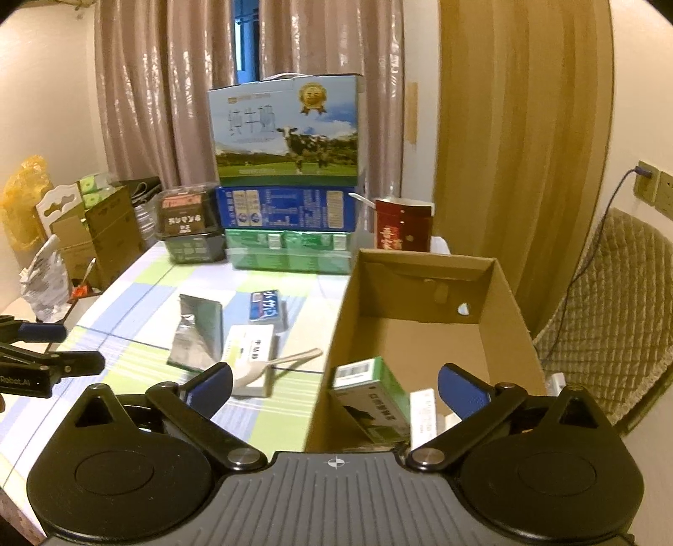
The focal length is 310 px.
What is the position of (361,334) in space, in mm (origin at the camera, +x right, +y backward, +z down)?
(42, -493, 67)

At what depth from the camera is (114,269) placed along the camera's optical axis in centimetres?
119.6

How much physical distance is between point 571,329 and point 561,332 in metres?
0.045

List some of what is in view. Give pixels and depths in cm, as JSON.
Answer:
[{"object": "blue pack", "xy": [266, 306], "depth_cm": 51.9}, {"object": "green pack", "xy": [370, 398], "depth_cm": 28.7}, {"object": "pale scoop", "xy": [290, 360], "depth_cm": 44.5}, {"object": "foil pouch", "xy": [202, 336], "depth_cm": 44.7}, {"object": "stacked cartons", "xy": [286, 177], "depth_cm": 54.1}, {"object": "table", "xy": [139, 294], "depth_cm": 60.9}]

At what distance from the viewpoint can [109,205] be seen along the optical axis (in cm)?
112.4

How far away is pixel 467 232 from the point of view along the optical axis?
758mm

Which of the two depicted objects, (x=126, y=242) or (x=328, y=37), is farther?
(x=126, y=242)

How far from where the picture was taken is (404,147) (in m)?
1.307

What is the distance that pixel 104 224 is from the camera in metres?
1.104

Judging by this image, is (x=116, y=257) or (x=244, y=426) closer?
(x=244, y=426)

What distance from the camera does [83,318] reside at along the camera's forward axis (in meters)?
0.539

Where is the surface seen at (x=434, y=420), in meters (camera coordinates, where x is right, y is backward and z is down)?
(0.101, -0.293, 0.132)

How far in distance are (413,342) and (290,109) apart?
16.99 inches

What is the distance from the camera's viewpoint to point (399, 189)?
1.481 metres

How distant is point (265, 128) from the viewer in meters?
0.488

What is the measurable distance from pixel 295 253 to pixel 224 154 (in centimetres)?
24.2

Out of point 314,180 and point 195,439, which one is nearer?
point 195,439

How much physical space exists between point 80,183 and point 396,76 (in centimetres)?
163.7
